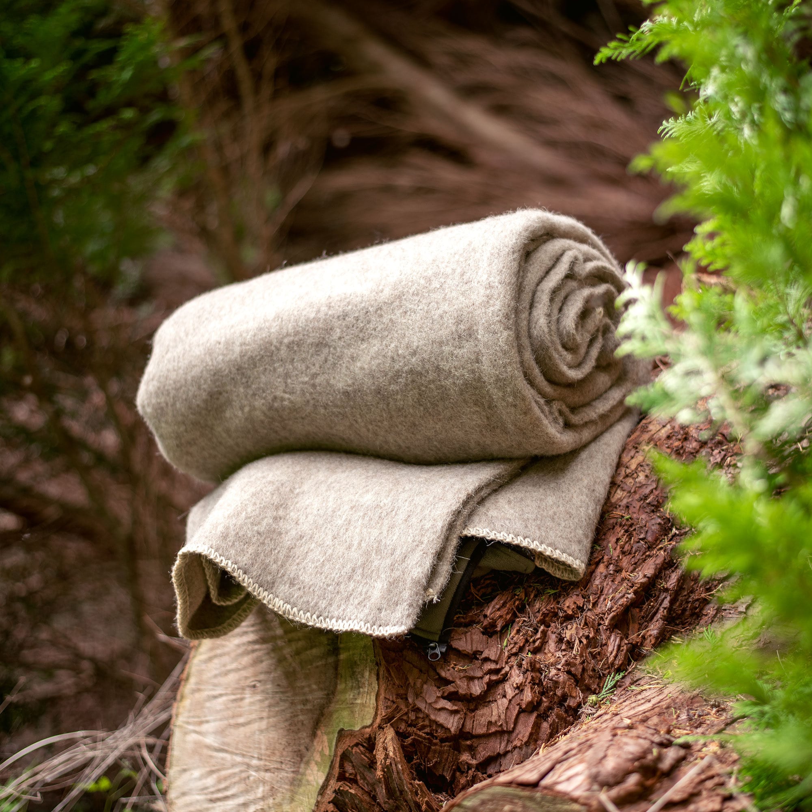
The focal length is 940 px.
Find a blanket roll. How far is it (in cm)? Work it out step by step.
Location: (401, 351)
Edges: (141, 392), (616, 319)
Apparent span = sqrt((616 - 141)^2 + (392 - 319)^2) = 481 px
Actual span ≈ 45.0 cm
Depth = focal length * actual span / apparent span = 940 * 45.0 / 481 = 87.9 cm
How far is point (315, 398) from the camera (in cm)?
91.2
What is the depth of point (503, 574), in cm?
87.3
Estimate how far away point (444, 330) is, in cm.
82.0
